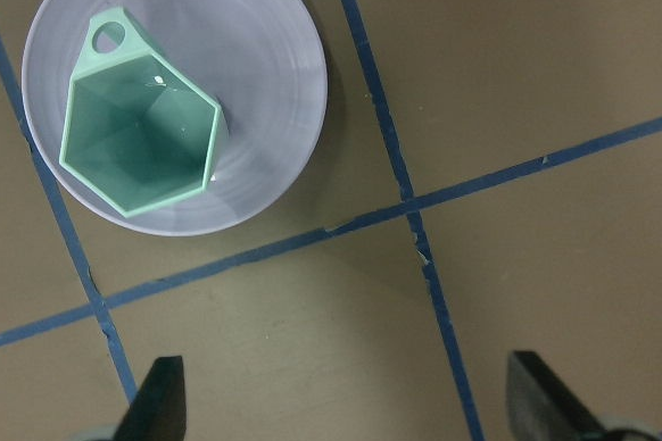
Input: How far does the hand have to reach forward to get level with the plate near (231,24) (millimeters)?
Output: 267 mm.
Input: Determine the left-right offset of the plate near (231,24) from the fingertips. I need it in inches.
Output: From here, 2.6 in left.
